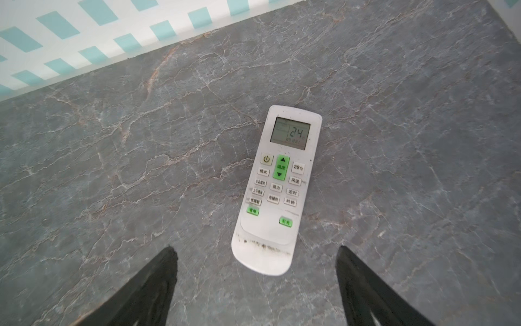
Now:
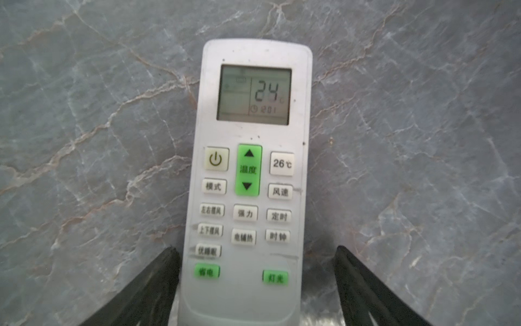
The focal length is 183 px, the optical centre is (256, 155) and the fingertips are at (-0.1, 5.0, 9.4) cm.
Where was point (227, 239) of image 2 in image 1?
[265, 197]
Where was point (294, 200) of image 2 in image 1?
[301, 186]
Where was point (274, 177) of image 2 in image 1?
[293, 173]
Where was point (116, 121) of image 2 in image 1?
[220, 138]
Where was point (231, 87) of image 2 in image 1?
[279, 127]
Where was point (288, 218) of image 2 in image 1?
[297, 194]
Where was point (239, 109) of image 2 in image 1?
[281, 138]
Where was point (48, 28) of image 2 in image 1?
[193, 92]
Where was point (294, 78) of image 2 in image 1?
[311, 128]
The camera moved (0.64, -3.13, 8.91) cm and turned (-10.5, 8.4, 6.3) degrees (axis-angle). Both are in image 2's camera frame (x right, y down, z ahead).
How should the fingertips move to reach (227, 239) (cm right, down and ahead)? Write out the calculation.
Same point in image 1: (265, 197)
Lens distortion: small
Corrected for the turn = (265, 197) rotated by (10.5, -8.4, -6.3) degrees = (241, 163)
Parallax in y = 163 - 239 = -76 px
Pixels from centre = 163 - 155 = 8 px
Depth = (focal length * move down - pixels from centre * move ahead) / parallax = (183 * (-3.13) - 8 * 8.91) / (-76) = (-572.79 - 71.28) / (-76) = -644.07 / (-76) = 8.5 cm
Right of the camera ~ -1.3 cm
Down from the camera ~ 3.6 cm
From the fingertips = (right, down, depth) - fingertips = (-1.3, 3.6, 8.5) - (-0.1, 5.0, 9.4) = (-1.2, -1.4, -0.9) cm
Would the fingertips close on that exact spot? maybe
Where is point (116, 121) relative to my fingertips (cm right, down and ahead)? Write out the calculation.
Same point in image 1: (220, 138)
Lens distortion: small
Corrected for the turn = (220, 138) rotated by (10.5, -8.4, -6.3) degrees = (186, 108)
Parallax in x = 186 - 116 = 70 px
Pixels from centre = 186 - 256 = -70 px
Depth = (focal length * move right - pixels from centre * move ahead) / parallax = (183 * 0.64 - (-70) * 8.91) / 70 = (117.12 - (-623.7)) / 70 = 740.82 / 70 = 10.6 cm
Right of the camera ~ -8.1 cm
Down from the camera ~ -1.8 cm
From the fingertips = (right, down, depth) - fingertips = (-8.1, -1.8, 10.6) - (-0.1, 5.0, 9.4) = (-8.0, -6.8, 1.2) cm
Would the fingertips close on that exact spot? no
